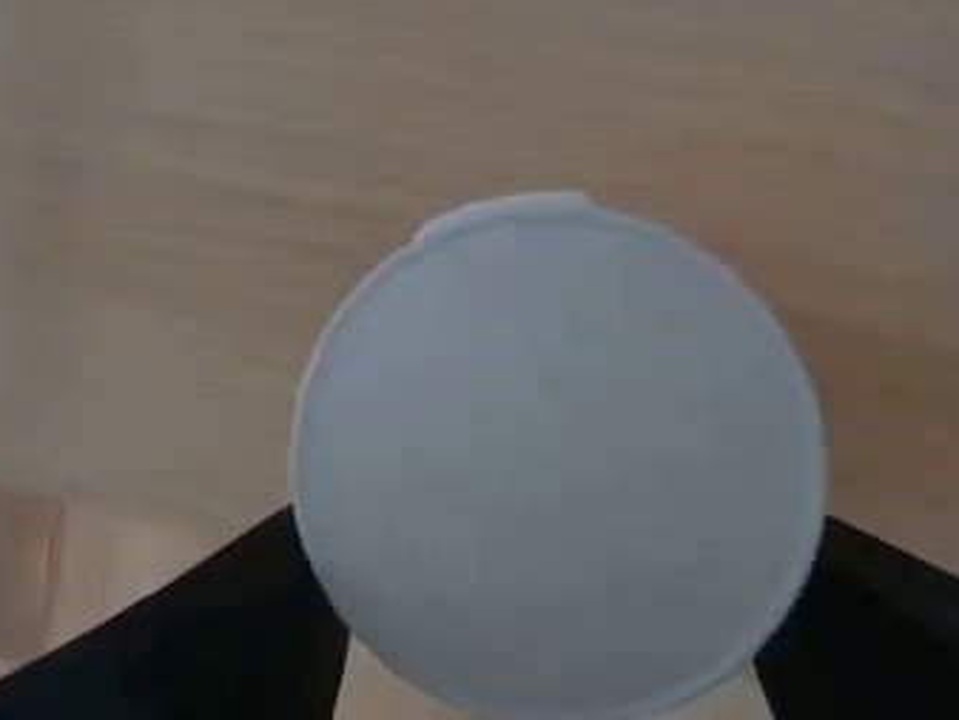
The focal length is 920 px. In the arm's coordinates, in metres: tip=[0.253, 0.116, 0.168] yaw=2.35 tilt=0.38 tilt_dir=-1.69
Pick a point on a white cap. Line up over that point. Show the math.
White cap: pixel (553, 459)
Where the gripper would land: (560, 536)
Offset right in the image ≈ 0.005 m
Offset up in the image ≈ 0.013 m
Image right, in the arm's axes = (cos(yaw), sin(yaw)) = (cos(2.35), sin(2.35)) = (-0.703, 0.711)
Image up, in the arm's axes = (-sin(yaw), cos(yaw)) = (-0.711, -0.703)
Move = offset right × image right + offset up × image up = 0.005 × (-0.703, 0.711) + 0.013 × (-0.711, -0.703) = (-0.013, -0.006) m
New position = tip + move = (0.253, 0.116) + (-0.013, -0.006) = (0.240, 0.110) m
Length of the move = √((-0.013)² + (-0.006)²) = 0.014 m
Lined up before moving (within 0.02 m)? 0.014 < 0.02, so yes
